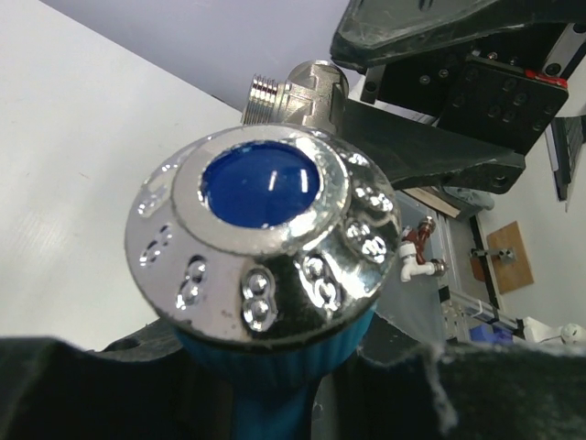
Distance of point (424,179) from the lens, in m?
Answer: ~0.179 m
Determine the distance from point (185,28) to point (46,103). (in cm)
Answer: ~29.1 cm
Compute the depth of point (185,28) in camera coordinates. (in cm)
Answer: ~73.7 cm
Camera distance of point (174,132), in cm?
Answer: ~68.1 cm
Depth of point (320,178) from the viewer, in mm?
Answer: ~65 mm
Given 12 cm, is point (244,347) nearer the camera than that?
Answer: yes
